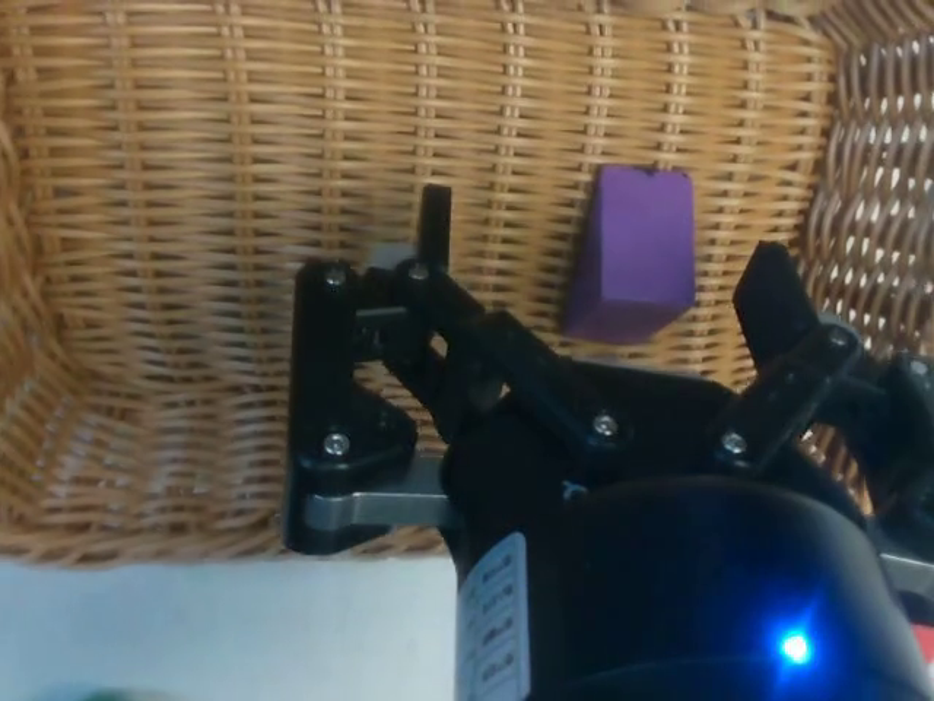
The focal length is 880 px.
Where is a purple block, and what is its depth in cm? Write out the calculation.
Pixel: (632, 251)
Endpoints: (622, 343), (649, 170)
Apparent size = √((649 - 622)² + (343 - 170)²) = 175 px
True size ≈ 5.8 cm
Depth = focal length · true size / apparent size = 880 · 5.8 / 175 = 29.2 cm
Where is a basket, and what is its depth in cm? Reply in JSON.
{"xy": [175, 219], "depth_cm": 26.8}
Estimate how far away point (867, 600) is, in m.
0.111
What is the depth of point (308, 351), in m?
0.162
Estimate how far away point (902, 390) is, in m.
0.170
